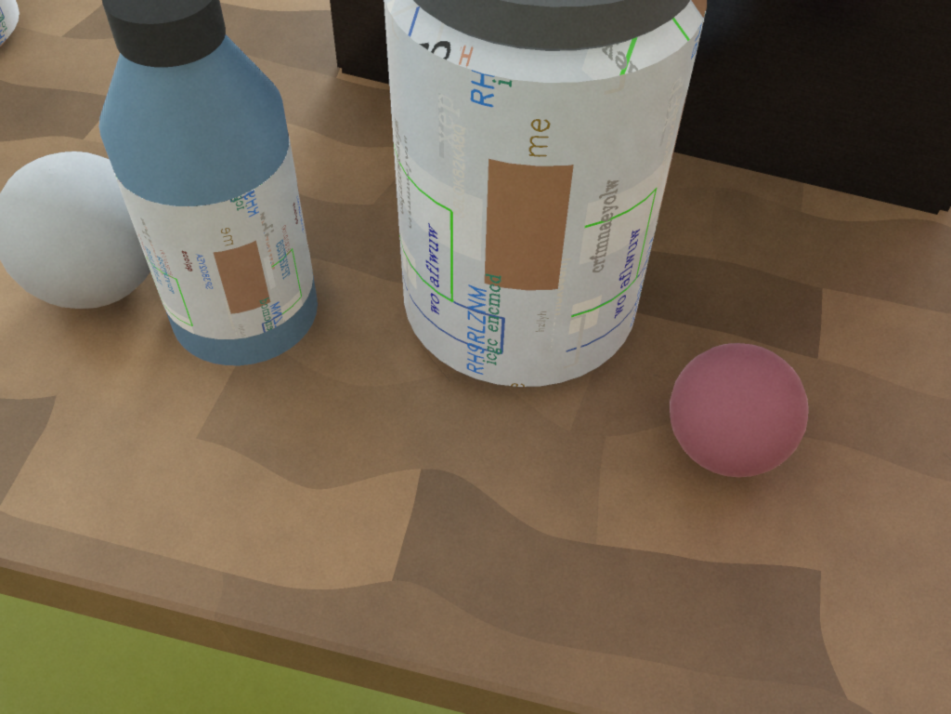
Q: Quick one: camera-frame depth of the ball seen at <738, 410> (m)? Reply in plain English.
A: About 0.280 meters.
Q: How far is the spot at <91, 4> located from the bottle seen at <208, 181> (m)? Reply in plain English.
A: 0.270 meters
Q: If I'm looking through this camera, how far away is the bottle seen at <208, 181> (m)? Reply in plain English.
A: Depth: 0.269 meters.
